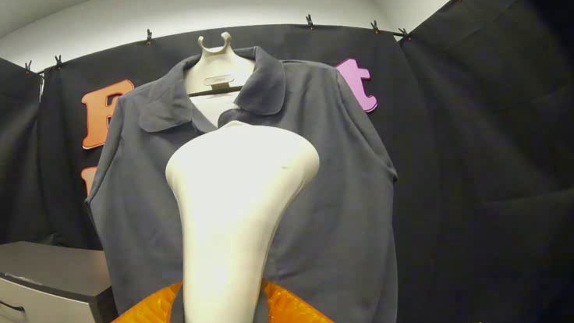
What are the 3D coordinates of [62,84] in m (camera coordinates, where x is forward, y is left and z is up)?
(0.895, 1.124, 0.506)

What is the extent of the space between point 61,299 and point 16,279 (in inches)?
5.47

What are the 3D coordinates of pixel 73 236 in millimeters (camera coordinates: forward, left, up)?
(834, 972, -402)

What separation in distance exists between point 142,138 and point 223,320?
1.138 ft

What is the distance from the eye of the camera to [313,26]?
46.04 inches

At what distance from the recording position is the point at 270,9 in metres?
1.729

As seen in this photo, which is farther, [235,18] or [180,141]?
[235,18]

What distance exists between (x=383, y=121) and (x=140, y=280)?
1.082 m

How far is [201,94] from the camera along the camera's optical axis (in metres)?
0.394

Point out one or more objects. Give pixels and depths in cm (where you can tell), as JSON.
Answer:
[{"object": "cream-white garment steamer", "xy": [227, 228], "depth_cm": 11.3}, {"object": "dark grey collared shirt", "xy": [329, 196], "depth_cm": 34.0}, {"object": "white mannequin hanger", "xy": [217, 68]}]

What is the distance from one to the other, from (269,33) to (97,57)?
2.968ft

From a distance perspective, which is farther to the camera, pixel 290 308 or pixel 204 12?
pixel 204 12

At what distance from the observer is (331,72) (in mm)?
415

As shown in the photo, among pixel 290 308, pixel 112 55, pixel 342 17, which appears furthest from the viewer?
pixel 342 17

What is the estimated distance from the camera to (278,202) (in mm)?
130

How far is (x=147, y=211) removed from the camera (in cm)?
31.6

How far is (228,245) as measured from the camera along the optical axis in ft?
0.357

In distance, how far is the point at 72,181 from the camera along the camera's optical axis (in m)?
0.873
